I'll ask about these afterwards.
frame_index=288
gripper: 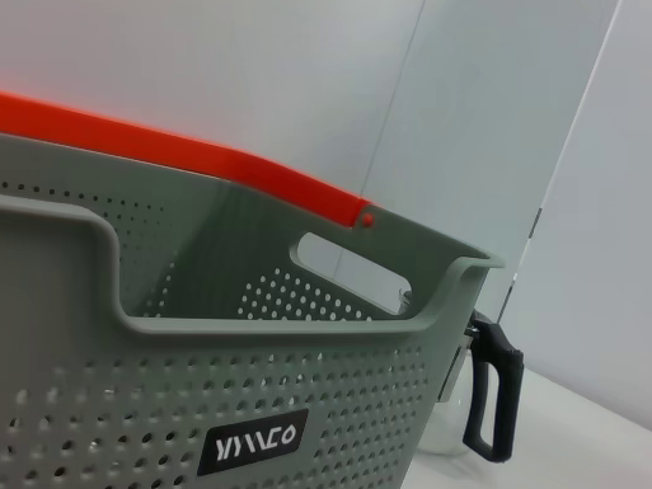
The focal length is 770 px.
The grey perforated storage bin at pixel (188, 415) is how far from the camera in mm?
301
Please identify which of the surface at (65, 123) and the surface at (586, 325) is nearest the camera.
surface at (65, 123)
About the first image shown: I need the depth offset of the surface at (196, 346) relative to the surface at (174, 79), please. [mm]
-265
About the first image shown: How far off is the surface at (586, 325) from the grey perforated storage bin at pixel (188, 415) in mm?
783
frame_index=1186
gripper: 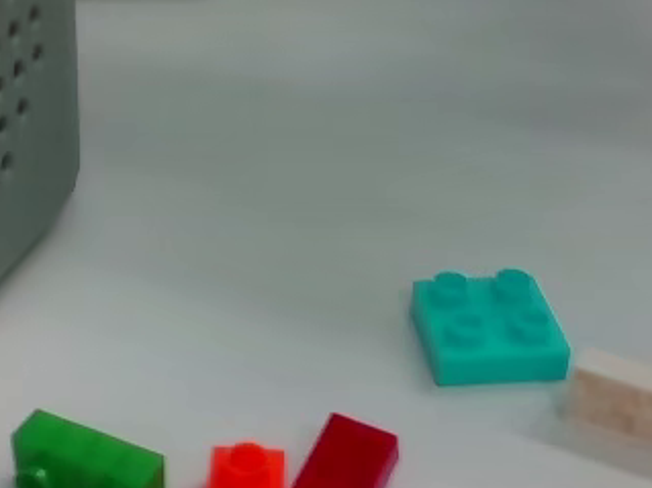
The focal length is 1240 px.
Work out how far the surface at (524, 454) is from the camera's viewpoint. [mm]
281
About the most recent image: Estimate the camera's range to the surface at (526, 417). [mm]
291
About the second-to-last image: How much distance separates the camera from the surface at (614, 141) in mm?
973
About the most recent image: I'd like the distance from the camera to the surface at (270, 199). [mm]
367
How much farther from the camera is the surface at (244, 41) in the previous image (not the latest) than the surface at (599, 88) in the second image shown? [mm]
153
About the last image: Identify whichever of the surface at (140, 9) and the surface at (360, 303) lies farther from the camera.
surface at (140, 9)
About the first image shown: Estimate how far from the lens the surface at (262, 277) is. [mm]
584
